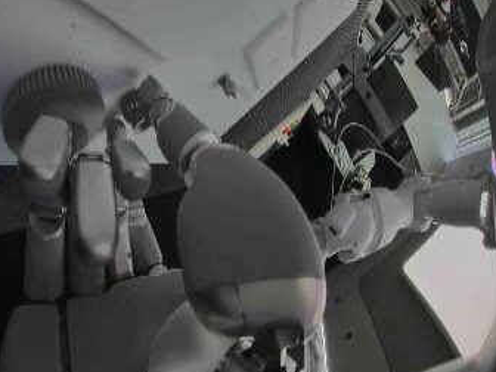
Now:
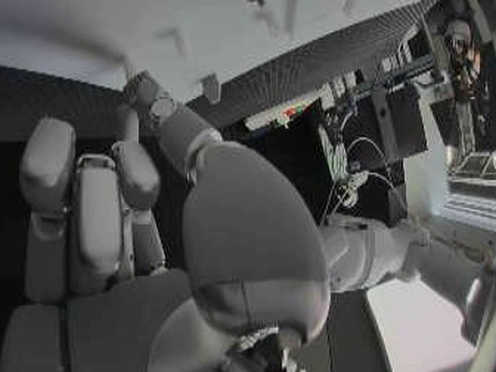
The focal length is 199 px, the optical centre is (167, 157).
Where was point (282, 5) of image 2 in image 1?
[250, 78]
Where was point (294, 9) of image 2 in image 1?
[257, 78]
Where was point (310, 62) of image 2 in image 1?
[285, 92]
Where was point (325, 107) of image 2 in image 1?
[318, 112]
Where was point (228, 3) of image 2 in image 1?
[217, 94]
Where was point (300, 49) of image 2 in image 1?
[273, 89]
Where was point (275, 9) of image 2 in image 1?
[246, 83]
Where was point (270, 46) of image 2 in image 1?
[249, 100]
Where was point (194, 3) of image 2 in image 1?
[198, 103]
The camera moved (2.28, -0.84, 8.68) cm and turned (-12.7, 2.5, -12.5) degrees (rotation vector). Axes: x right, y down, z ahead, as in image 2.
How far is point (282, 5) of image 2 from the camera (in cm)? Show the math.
Match in image 1: (250, 78)
Lens distortion: too large to triangulate
Depth: about 11.9 cm
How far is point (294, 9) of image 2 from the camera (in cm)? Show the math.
Match in image 1: (257, 78)
Lens distortion: too large to triangulate
Depth: about 11.6 cm
